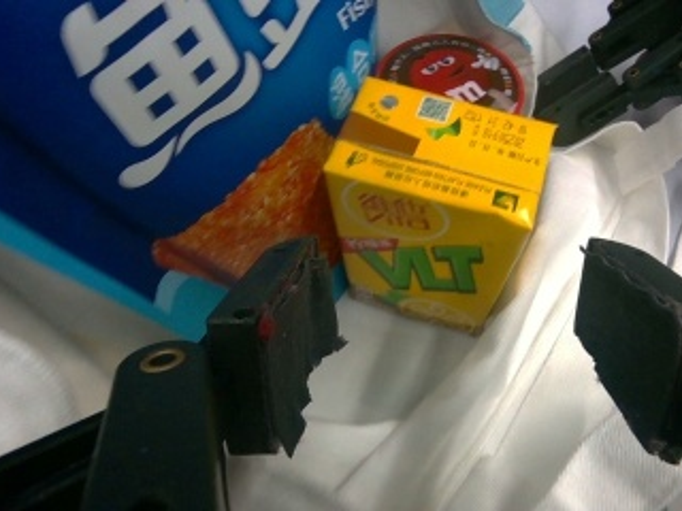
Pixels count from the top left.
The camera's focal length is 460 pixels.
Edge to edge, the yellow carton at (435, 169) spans 6.2 cm.
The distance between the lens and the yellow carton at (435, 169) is 13.7 cm.
